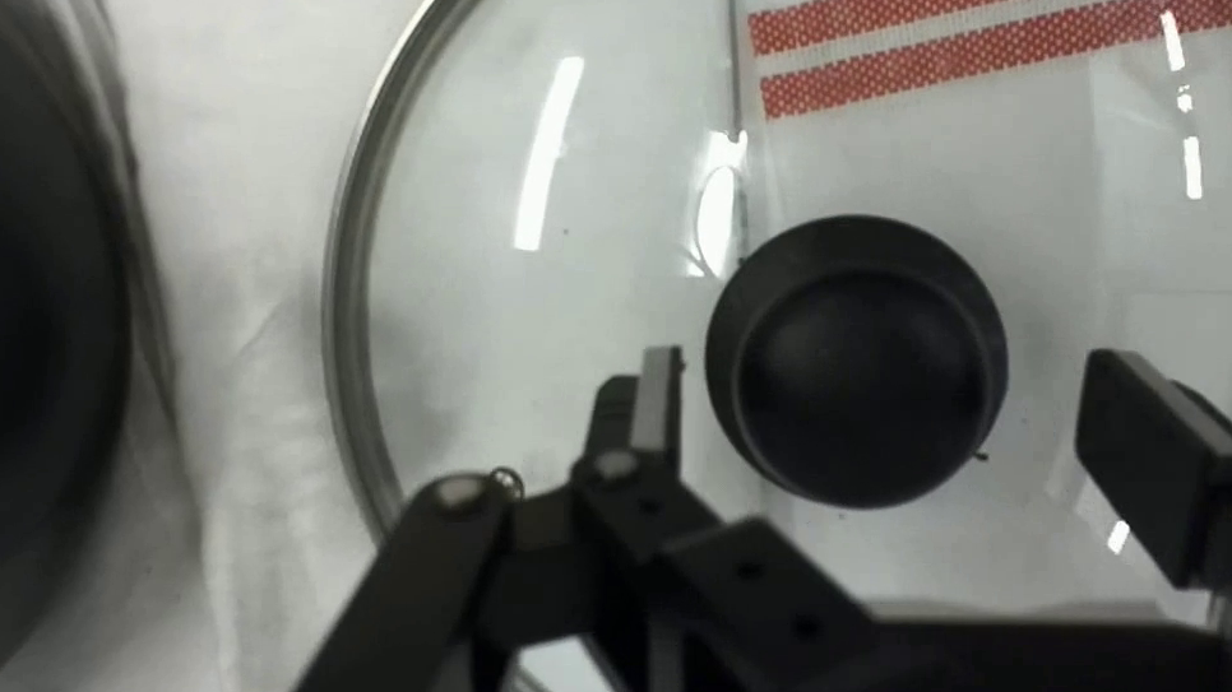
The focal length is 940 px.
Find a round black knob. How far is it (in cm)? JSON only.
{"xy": [856, 340], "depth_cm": 17.3}
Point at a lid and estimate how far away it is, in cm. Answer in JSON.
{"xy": [907, 35], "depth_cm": 21.4}
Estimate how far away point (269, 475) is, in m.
0.243
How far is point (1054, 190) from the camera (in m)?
0.216
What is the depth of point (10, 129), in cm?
20.3
